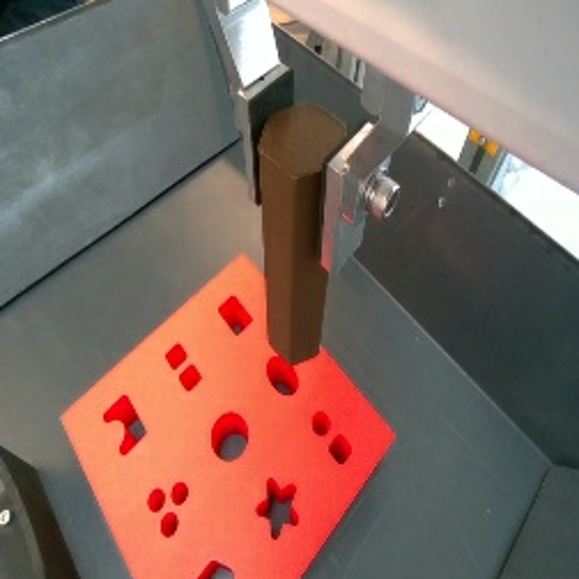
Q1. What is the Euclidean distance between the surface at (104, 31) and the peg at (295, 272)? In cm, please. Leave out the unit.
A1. 47.9

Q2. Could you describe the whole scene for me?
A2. Two metal gripper fingers are holding a long brown peg with flat sides. Below it, a bright red board with round, star-shaped and other cutouts lies on the floor of a dark grey bin. Bright surroundings can be glimpsed beyond the bin's edge.

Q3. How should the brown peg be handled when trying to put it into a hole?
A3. Keep it upright, align its sides, lower gently.

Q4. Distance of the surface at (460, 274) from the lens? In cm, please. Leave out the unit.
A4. 38.9

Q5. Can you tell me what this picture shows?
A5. A metal gripper holds a brown peg above a red board with variously shaped holes, inside a grey bin.

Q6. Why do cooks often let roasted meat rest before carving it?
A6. So it keeps more of its juices.

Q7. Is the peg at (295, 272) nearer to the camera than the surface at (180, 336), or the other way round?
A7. peg at (295, 272)

